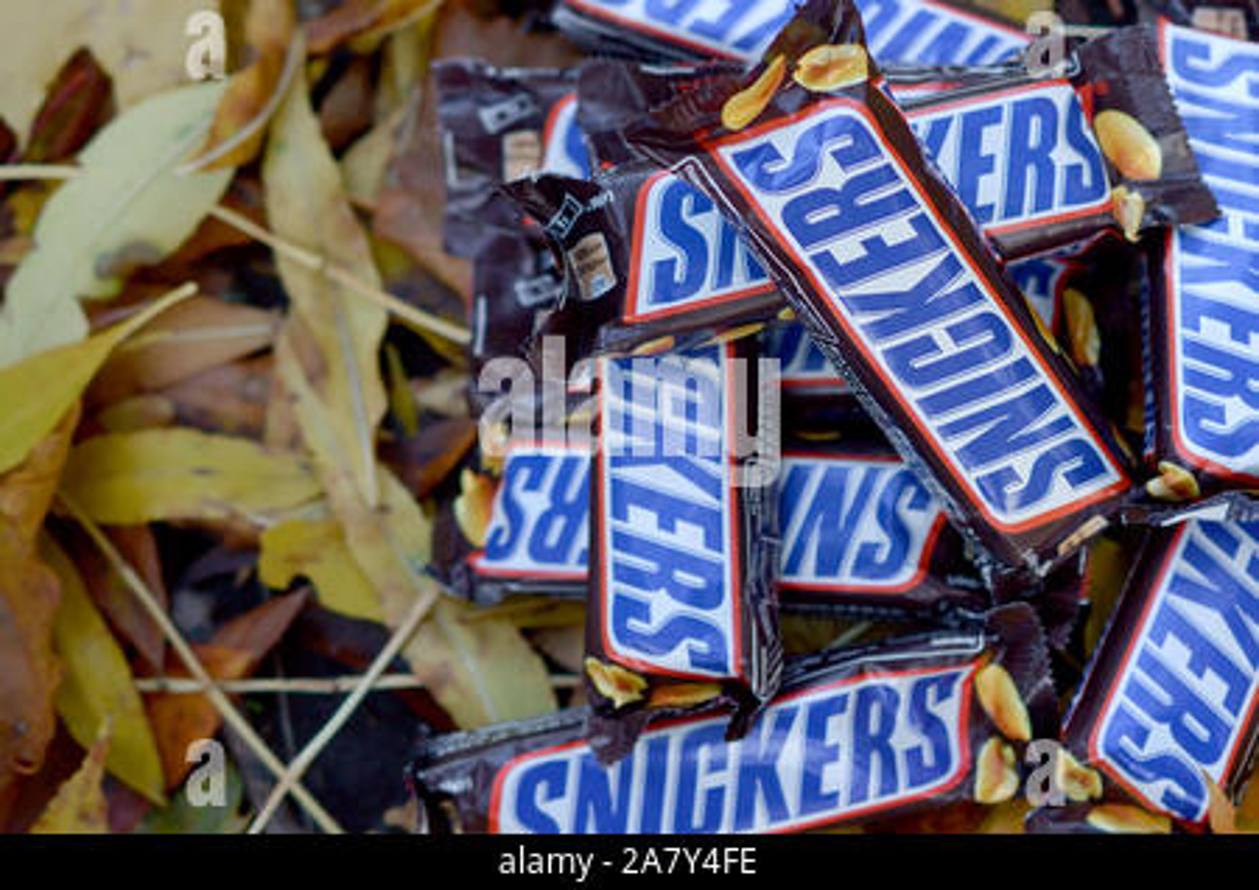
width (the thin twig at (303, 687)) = 0.2 centimeters.
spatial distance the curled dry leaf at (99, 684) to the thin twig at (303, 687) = 3.8 centimeters.
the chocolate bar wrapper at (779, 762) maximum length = 11.5 centimeters.
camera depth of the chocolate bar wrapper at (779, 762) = 34.4 centimeters.
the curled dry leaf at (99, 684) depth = 35.7 centimeters.
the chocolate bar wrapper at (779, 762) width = 2.9 centimeters.
